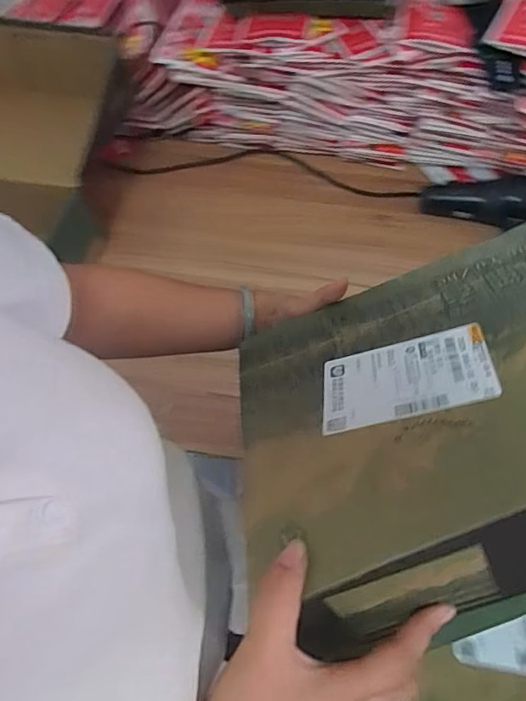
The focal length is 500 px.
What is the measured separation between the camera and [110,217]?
3.088 ft

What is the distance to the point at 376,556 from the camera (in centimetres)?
27.5

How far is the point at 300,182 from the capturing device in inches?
36.74

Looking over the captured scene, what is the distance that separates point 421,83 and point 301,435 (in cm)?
67.8

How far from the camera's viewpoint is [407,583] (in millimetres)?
291

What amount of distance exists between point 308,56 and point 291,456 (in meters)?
0.699

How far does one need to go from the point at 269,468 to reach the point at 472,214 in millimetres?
657

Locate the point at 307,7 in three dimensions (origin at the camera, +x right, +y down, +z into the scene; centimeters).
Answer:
(7.6, -57.1, 77.5)

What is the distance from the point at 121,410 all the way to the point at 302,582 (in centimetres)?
14.0

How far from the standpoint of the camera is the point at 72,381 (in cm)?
29.6

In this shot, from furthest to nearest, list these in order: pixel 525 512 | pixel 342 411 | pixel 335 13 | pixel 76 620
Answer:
pixel 335 13 → pixel 342 411 → pixel 525 512 → pixel 76 620

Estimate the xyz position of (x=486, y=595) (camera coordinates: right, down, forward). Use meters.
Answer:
(0.141, 0.151, 0.305)

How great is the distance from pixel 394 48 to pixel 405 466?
716 mm

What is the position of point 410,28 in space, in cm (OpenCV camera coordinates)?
(24.2, -52.9, 74.4)

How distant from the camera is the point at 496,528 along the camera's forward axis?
0.851 feet

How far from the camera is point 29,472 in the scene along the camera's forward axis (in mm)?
242

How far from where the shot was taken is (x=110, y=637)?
236 mm

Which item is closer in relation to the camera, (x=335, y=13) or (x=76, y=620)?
(x=76, y=620)

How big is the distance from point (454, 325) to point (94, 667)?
0.303 meters

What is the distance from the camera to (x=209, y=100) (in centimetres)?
90.3

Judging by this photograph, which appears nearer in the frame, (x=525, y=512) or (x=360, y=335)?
(x=525, y=512)

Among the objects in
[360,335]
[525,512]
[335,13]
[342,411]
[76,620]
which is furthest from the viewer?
[335,13]

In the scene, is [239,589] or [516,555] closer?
[516,555]
